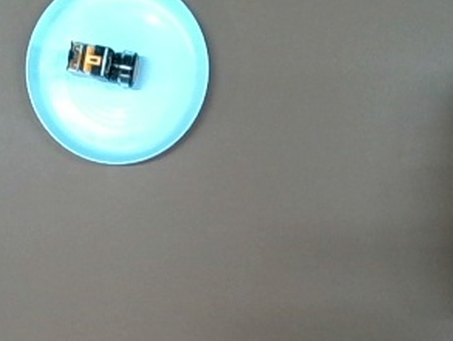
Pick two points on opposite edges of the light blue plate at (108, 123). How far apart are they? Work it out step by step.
Actual span ~ 18.3 cm
Edge pixels: (27, 68), (207, 68)
Apparent span = 207 - 27 = 180 px
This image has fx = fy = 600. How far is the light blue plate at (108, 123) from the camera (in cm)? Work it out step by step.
Distance from the camera = focal length * actual span / apparent span = 600 * 18.3 / 180 = 61.0 cm
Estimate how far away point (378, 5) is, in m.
0.59
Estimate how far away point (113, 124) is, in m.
0.62
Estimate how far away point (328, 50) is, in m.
0.60
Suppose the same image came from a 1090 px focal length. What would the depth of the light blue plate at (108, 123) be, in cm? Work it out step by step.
Distance from the camera = focal length * actual span / apparent span = 1090 * 18.3 / 180 = 110.8 cm
